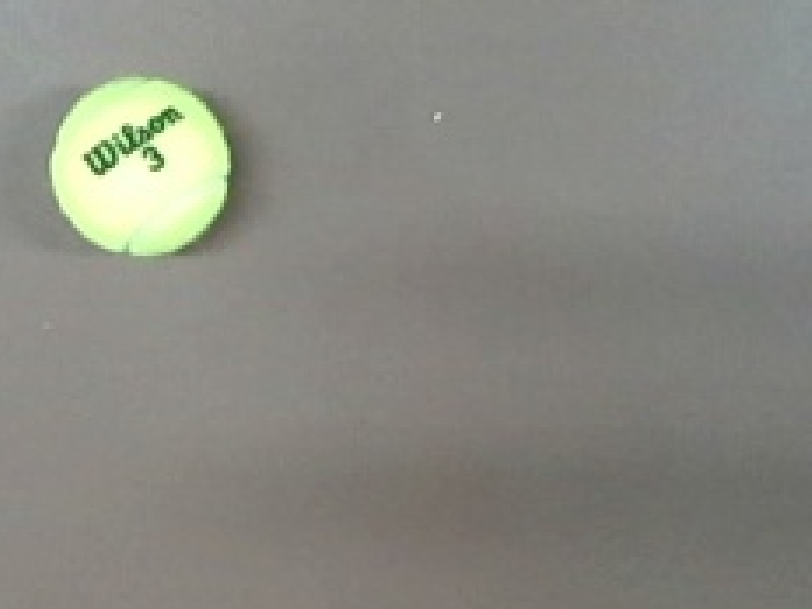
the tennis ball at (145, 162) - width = 3 inches
